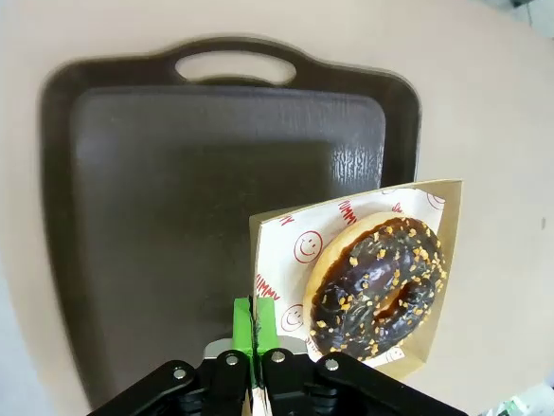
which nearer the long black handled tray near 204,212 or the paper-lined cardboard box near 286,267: the paper-lined cardboard box
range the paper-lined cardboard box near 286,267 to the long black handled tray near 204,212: 12.7 centimeters
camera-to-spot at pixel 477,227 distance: 31.9 centimeters
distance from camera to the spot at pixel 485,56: 27.4 centimeters
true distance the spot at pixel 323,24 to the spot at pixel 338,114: 7.4 centimeters
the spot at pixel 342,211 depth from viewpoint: 15.3 centimeters
